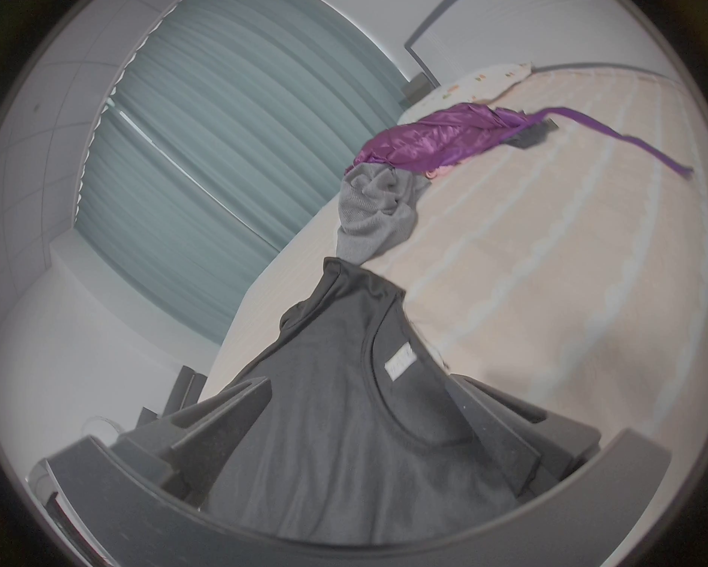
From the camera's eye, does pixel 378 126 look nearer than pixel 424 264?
No

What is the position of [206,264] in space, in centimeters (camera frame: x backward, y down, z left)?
(-158.6, -17.7, 141.4)

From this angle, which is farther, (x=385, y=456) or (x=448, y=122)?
(x=448, y=122)

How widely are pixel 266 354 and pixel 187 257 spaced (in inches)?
72.80

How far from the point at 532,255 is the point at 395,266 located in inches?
6.66

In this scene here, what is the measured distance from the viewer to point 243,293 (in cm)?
181.6

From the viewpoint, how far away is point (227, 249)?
155.1cm

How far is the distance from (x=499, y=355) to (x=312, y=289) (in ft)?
1.256

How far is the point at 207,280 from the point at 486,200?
220.8 cm

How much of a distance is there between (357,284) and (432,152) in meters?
0.305

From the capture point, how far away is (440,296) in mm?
189

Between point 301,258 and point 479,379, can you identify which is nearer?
point 479,379

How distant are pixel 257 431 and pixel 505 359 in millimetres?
348

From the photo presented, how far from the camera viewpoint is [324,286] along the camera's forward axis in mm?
322

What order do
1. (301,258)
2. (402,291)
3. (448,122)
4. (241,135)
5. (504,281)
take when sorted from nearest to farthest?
1. (504,281)
2. (402,291)
3. (448,122)
4. (301,258)
5. (241,135)

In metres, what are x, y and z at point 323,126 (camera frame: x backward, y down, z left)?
(-1.158, -1.124, 0.223)

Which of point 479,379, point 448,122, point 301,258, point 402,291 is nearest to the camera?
point 479,379

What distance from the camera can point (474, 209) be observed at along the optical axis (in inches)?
8.74

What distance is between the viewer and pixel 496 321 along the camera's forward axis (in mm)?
133

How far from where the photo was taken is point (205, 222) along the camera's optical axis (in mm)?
1381

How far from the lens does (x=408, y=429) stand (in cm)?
12.7

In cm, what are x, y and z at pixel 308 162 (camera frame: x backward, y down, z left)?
(-128.5, -89.7, 33.6)

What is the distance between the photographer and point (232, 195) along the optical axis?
1309 millimetres
